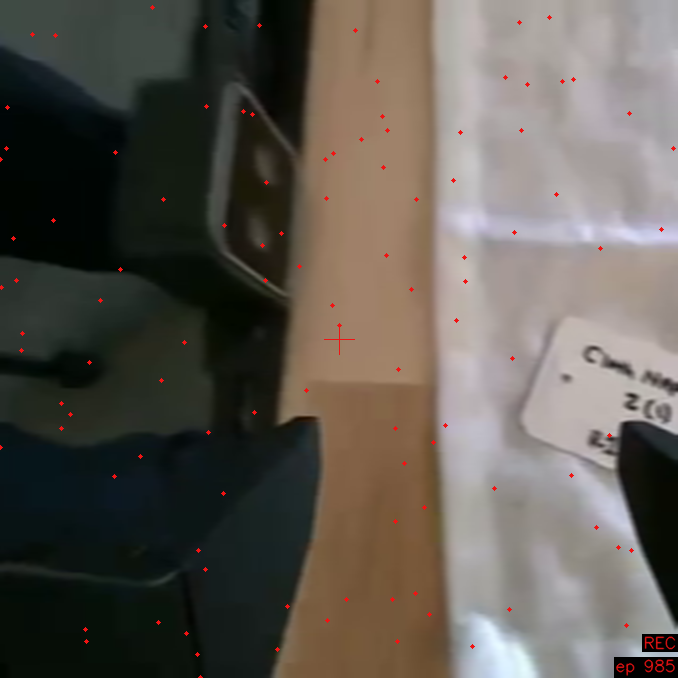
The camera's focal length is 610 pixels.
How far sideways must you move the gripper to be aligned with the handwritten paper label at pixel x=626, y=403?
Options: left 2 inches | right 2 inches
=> right 2 inches
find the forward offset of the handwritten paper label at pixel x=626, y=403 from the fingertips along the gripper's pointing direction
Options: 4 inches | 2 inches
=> 2 inches
